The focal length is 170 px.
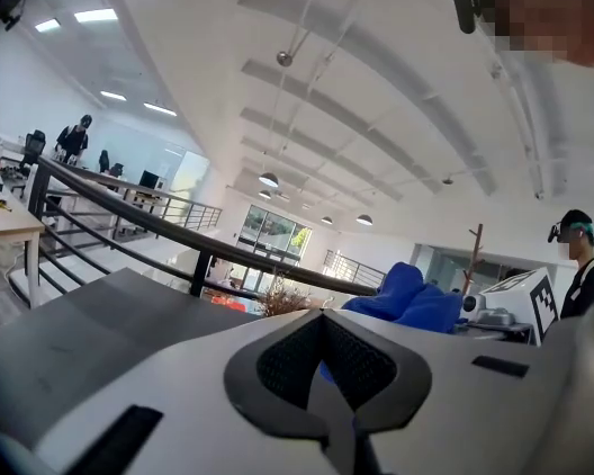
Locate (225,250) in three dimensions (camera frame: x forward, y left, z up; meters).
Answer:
(0.845, 0.362, -0.067)

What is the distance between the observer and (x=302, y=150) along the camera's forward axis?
4.467m

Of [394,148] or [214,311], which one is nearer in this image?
[214,311]

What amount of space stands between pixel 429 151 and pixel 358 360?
13.272 feet

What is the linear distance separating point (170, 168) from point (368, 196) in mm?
6210

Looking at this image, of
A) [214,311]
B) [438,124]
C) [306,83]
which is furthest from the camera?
[306,83]

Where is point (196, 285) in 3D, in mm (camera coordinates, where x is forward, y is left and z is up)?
(836, 531, -253)

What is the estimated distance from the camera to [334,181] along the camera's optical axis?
5382 mm

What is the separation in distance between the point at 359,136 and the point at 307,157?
1870mm

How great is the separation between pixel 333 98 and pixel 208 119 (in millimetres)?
2382

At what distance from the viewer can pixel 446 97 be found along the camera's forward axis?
1.357 metres

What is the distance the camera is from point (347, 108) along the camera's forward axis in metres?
2.619

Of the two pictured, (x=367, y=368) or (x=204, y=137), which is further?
(x=204, y=137)

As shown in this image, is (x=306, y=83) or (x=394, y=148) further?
(x=394, y=148)

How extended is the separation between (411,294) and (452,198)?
5.050m

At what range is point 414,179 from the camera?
3.502m

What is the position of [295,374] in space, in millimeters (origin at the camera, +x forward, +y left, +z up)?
(80, 3, -74)

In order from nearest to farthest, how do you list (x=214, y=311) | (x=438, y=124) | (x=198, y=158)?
(x=214, y=311), (x=438, y=124), (x=198, y=158)

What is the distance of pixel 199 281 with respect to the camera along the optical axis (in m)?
0.839

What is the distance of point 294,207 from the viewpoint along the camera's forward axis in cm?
676.6

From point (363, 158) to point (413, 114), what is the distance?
71.74 inches

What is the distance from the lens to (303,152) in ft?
14.996

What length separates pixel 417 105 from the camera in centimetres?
164.9
